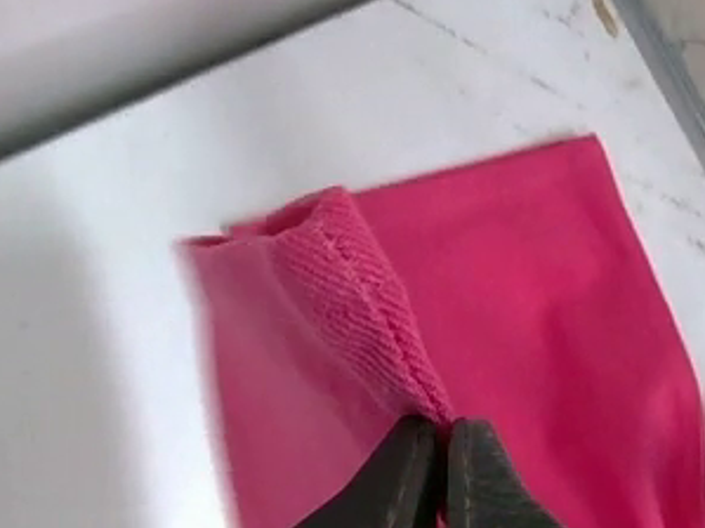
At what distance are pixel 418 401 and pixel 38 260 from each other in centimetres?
29.6

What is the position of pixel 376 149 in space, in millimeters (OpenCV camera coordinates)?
(13, -56, 461)

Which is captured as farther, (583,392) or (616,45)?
(616,45)

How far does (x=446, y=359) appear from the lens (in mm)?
444

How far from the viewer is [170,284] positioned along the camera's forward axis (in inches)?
16.46

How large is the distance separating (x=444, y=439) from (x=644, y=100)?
1.415ft

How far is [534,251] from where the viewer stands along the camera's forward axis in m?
0.468

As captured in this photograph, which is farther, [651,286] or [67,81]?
[651,286]

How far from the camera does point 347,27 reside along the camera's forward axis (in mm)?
470

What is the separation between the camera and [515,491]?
10.4cm

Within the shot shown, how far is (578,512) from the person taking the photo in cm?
43.6

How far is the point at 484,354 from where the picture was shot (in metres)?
0.450

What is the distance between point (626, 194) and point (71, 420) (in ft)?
1.007

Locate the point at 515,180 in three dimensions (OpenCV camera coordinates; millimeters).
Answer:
(85, -43, 476)

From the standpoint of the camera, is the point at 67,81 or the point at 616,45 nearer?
the point at 67,81

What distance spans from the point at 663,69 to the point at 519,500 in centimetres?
48.6

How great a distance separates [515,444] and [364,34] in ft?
0.712

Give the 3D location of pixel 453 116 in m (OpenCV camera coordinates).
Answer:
(0.053, -0.075, 0.480)

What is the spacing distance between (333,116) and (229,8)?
6.9 centimetres

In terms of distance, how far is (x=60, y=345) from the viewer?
0.398 meters

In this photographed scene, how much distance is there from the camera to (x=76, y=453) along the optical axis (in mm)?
391
